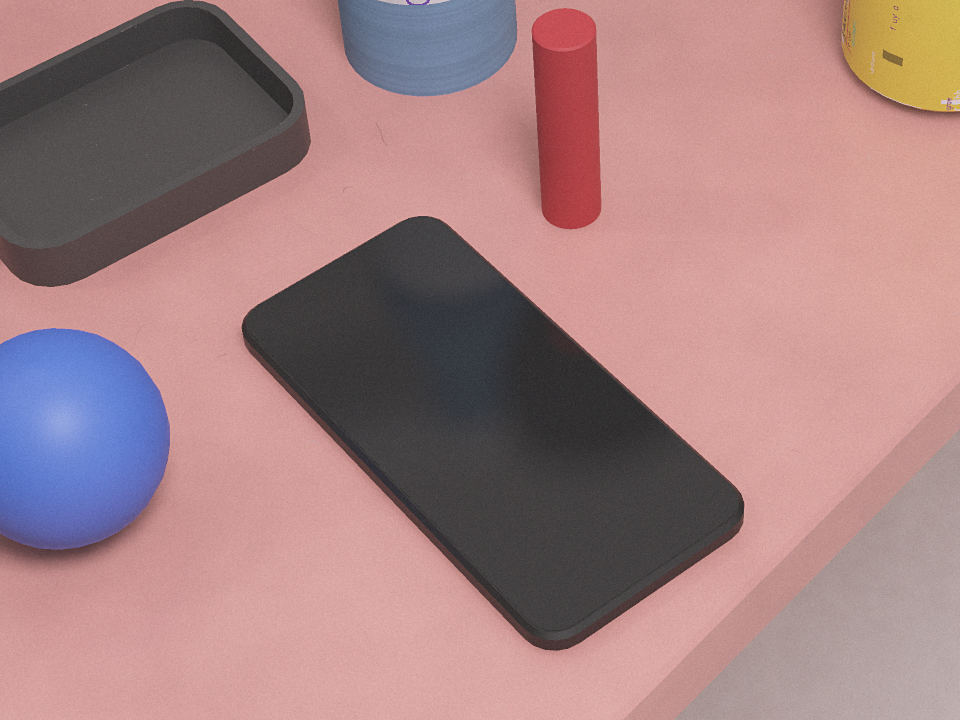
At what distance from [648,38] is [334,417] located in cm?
19.7

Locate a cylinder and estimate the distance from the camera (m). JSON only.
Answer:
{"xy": [567, 117], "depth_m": 0.707}

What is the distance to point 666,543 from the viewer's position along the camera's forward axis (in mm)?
651

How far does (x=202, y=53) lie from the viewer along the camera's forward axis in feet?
2.642

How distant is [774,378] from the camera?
69.9 cm

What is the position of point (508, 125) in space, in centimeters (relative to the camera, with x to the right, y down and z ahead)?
(0.9, -7.8, 77.7)

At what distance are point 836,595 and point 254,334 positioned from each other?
895mm

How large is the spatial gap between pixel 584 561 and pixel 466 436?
5.7cm

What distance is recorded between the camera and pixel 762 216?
0.743 meters

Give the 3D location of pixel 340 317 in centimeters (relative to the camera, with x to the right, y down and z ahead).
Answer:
(-4.2, -1.3, 71.4)

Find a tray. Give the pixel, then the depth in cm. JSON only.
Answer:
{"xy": [138, 139], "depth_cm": 77.9}

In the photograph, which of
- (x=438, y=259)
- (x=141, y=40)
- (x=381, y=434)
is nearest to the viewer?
(x=381, y=434)

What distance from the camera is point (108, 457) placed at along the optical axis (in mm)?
635

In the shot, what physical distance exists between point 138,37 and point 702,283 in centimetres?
21.7

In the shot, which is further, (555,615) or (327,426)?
(327,426)

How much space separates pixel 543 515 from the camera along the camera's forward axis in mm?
660

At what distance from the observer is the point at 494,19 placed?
77.8cm

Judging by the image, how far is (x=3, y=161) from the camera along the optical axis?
77.6 centimetres

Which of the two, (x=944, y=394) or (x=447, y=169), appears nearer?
(x=944, y=394)
